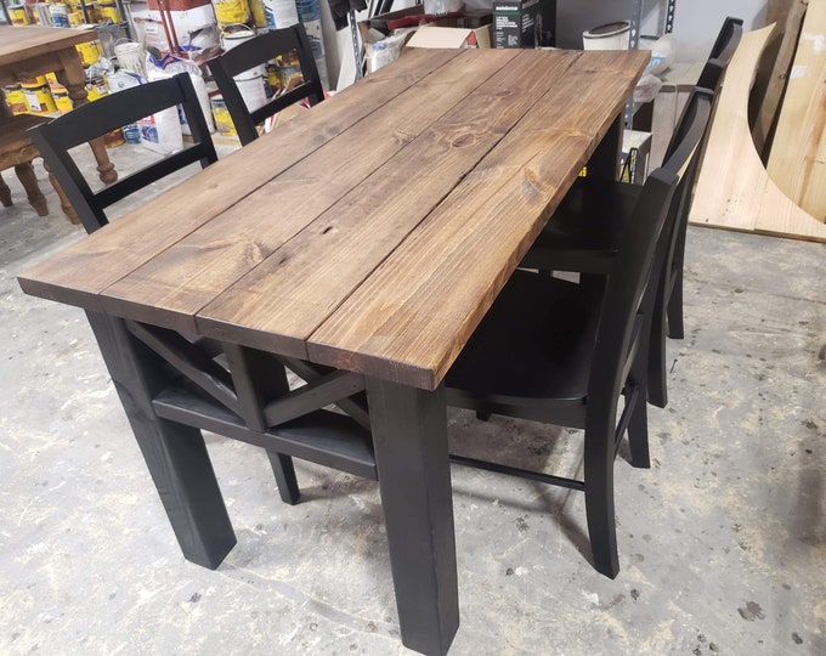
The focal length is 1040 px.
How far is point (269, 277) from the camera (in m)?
2.460
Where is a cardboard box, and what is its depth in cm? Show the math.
Location: (451, 37)
Opposite edges: (407, 41), (490, 37)
Size in pixels = sqrt((490 - 407)**2 + (41 - 37)**2) = 83 px
Real size ~ 37.1 cm
Depth = focal length * real size / size in pixels = 1040 * 37.1 / 83 = 464.9 cm
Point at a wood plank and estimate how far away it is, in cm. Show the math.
Location: (215, 188)
Opposite edges: (33, 294), (448, 50)
Size in pixels = sqrt((448 - 33)**2 + (294 - 50)**2) = 481 px
Real size ~ 129.2 cm
Depth = focal length * real size / size in pixels = 1040 * 129.2 / 481 = 279.4 cm
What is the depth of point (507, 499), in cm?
321.3
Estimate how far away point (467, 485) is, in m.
3.272
